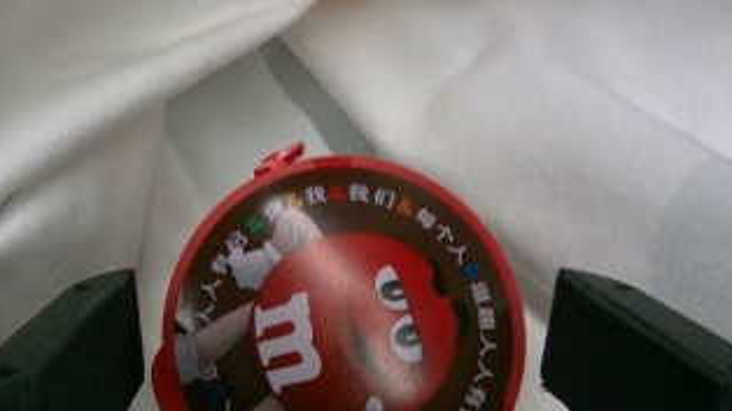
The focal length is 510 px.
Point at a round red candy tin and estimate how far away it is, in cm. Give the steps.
Location: (339, 360)
Opposite edges: (174, 282), (516, 397)
Apparent size = √((516 - 174)² + (397 - 282)²) = 361 px
Physical size ≈ 6.2 cm
Distance from the camera = focal length · physical size / apparent size = 510 · 6.2 / 361 = 8.8 cm
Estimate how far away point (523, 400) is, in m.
0.130
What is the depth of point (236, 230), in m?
0.090
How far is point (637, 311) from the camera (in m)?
0.075
